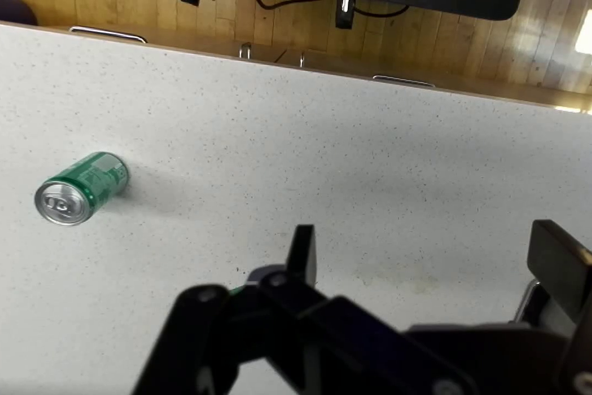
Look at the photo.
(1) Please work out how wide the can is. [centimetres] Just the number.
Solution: 6.1
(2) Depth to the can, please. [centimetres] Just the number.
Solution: 43.8
